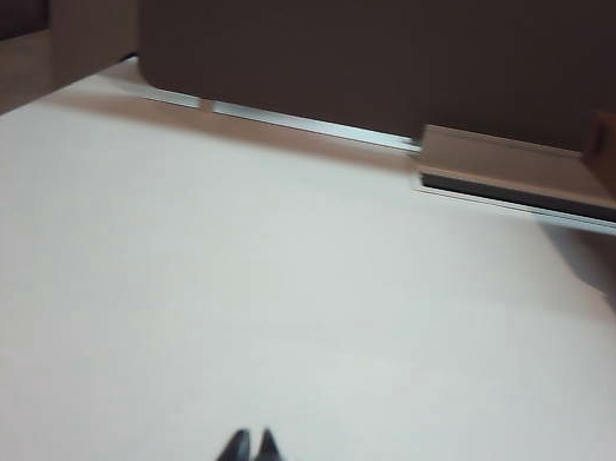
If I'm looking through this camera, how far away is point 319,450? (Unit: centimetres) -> 29.5 cm
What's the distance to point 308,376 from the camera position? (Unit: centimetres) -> 34.3 cm
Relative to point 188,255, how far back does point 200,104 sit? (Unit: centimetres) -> 33.8 cm
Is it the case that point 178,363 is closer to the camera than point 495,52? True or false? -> true
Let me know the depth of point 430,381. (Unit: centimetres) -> 35.9 cm
